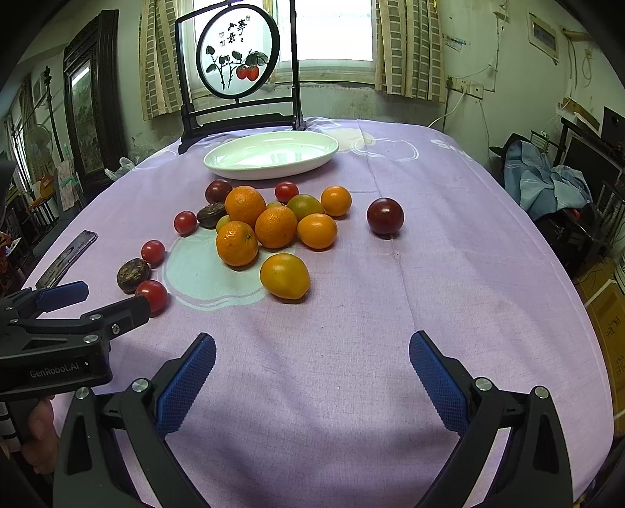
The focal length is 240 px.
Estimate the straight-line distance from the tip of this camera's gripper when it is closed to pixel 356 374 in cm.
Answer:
5.2

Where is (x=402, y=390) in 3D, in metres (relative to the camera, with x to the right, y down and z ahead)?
(0.060, 0.084, 0.140)

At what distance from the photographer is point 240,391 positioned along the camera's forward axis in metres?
0.144

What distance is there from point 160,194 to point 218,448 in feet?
1.404

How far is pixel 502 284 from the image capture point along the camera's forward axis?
197 millimetres

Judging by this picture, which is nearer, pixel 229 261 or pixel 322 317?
pixel 322 317

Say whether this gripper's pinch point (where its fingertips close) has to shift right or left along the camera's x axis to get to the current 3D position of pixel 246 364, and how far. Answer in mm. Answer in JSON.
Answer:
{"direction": "left", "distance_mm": 50}

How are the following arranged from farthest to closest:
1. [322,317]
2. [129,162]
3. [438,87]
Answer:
[129,162], [438,87], [322,317]

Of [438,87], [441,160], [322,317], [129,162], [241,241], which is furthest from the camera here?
[129,162]

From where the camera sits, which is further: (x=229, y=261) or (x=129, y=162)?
(x=129, y=162)

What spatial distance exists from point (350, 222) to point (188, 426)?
26.1 cm

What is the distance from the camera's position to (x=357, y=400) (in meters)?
0.139

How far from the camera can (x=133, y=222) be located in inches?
12.27

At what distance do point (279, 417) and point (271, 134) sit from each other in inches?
21.84

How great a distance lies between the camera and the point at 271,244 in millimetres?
235

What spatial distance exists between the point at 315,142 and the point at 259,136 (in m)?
0.140

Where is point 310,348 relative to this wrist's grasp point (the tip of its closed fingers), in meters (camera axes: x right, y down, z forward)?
(-0.003, 0.023, 0.039)

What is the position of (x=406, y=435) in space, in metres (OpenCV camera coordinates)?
(0.059, 0.108, 0.117)

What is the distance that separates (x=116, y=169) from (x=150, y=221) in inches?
51.22

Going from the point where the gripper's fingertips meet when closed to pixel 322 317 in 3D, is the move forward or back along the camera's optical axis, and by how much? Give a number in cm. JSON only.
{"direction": "forward", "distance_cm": 5.8}

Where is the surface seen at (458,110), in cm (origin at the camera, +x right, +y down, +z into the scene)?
(75.6, -81.1, 89.0)

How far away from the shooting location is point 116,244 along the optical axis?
274 millimetres

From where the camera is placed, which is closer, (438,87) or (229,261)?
(229,261)

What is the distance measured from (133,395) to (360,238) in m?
0.244

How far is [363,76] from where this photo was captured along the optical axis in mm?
890

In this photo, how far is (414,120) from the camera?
39.58 inches

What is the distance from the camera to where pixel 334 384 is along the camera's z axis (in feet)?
0.484
